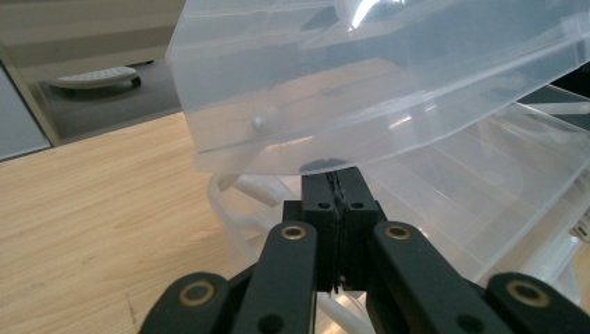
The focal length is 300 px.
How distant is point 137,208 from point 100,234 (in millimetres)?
42

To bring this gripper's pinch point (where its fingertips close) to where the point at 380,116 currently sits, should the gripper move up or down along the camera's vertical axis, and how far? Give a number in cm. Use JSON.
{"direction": "up", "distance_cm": 2.5}

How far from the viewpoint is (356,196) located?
8.7cm

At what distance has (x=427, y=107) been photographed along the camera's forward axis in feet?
0.355

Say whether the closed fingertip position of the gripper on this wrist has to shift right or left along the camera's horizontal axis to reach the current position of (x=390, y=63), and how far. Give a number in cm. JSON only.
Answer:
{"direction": "right", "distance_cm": 2.5}

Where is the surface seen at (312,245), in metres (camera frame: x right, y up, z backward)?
(0.004, -0.018, -0.068)

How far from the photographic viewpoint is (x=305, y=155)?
111 mm

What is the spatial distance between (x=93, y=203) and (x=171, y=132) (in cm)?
14.7

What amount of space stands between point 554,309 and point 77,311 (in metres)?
0.309

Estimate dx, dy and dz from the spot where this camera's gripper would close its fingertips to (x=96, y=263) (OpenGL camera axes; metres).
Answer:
(-0.193, -0.082, -0.163)

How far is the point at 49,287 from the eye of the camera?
257 millimetres

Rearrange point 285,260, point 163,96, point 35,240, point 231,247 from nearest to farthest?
point 285,260 → point 231,247 → point 35,240 → point 163,96

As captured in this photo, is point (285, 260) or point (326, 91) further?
point (326, 91)

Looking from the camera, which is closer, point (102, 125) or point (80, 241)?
point (80, 241)

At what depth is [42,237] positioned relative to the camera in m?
0.294

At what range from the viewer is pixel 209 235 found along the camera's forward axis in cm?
30.8

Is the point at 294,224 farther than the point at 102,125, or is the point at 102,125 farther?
the point at 102,125

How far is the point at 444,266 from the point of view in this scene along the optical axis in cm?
6.0

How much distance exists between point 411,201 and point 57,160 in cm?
42.3

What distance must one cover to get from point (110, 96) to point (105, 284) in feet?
5.523

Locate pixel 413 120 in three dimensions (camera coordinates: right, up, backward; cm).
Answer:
(4.2, 1.6, -10.6)

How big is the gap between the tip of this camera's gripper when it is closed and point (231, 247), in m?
0.177

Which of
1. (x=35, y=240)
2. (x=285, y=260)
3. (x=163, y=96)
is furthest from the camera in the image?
(x=163, y=96)

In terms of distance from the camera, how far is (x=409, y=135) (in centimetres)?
10.5

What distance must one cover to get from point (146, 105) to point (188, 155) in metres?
1.392

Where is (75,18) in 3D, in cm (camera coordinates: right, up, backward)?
(-78.5, 52.7, -106.9)

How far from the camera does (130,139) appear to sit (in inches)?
16.55
